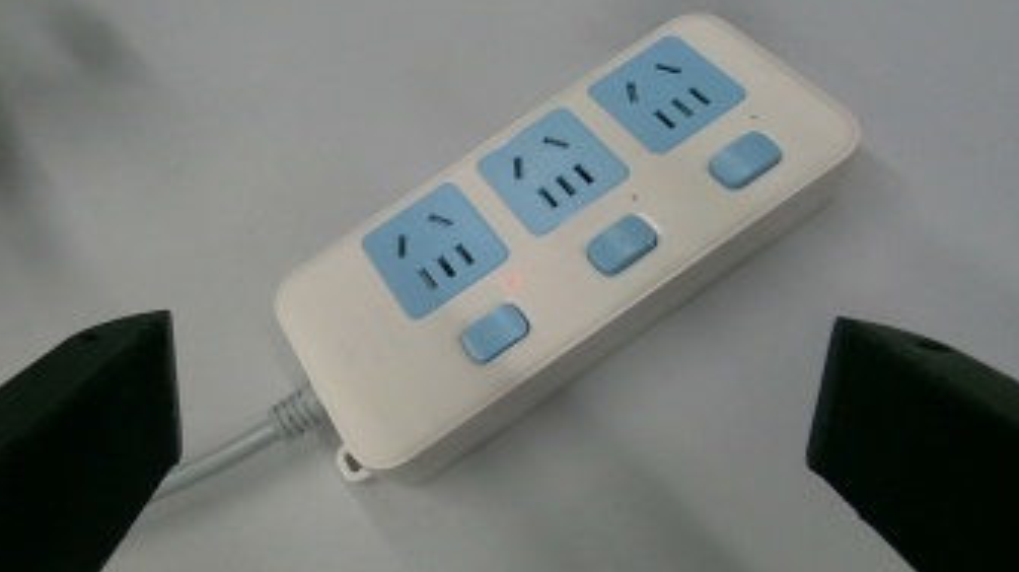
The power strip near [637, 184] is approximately 7.4 centimeters in width.
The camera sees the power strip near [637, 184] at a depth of 18.7 centimeters.
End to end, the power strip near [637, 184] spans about 16.4 centimeters.
